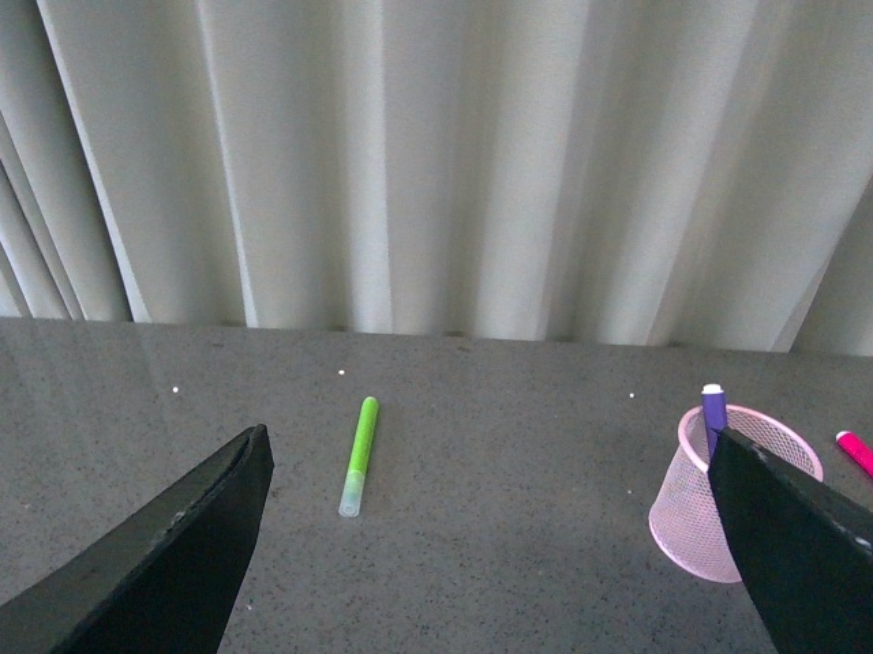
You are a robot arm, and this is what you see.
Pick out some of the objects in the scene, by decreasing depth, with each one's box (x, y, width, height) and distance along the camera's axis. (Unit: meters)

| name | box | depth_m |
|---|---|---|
| pink marker | [836, 431, 37, 46] | 0.515 |
| green marker | [338, 396, 41, 120] | 0.434 |
| purple marker | [701, 384, 27, 77] | 0.382 |

